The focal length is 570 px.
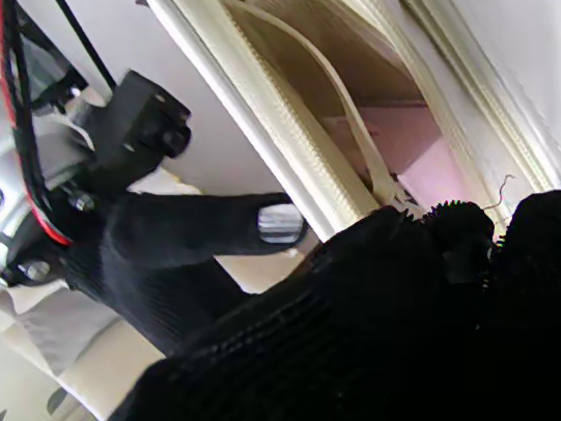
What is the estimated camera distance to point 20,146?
0.267m

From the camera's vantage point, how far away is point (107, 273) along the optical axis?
0.258 m

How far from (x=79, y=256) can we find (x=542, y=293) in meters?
0.227

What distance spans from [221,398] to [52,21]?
0.884m

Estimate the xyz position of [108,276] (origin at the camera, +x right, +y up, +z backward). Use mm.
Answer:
(-68, -28, -257)

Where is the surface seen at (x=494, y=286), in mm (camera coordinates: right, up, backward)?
(38, -14, -95)

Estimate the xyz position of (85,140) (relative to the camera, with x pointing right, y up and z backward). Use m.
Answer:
(-0.087, 0.032, -0.295)

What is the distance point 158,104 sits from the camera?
0.955 ft

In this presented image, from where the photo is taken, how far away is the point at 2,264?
0.279 meters

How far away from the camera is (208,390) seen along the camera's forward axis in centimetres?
6.8

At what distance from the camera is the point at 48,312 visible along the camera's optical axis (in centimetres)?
85.3

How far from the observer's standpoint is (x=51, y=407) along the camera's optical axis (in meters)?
0.804

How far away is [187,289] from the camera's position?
0.250 meters

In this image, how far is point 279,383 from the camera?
7.0 cm
